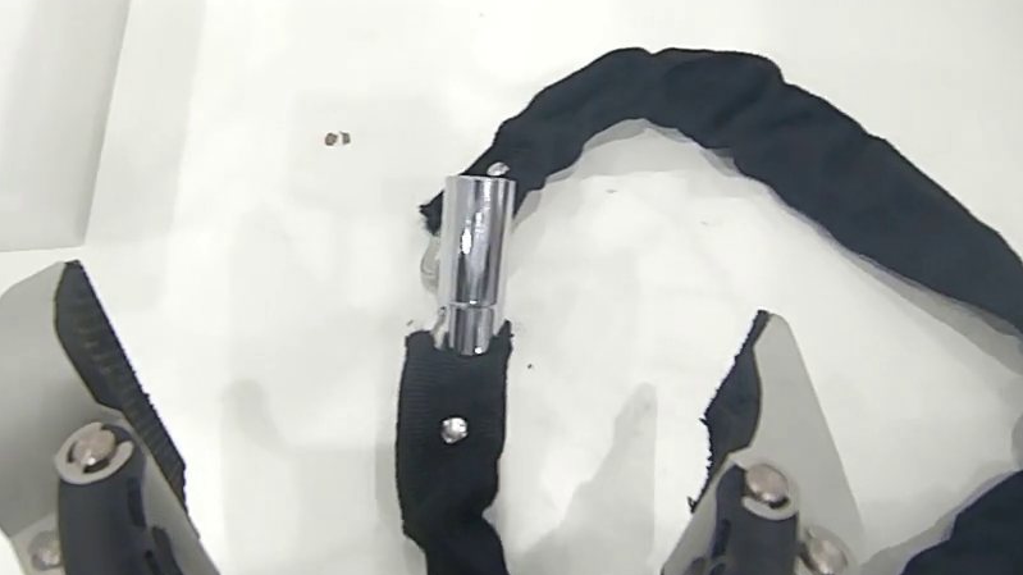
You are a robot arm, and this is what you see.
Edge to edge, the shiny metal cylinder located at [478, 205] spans 1.7 centimeters.
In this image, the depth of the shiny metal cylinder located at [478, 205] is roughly 16.3 centimeters.
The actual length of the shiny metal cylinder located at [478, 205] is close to 4.7 centimeters.
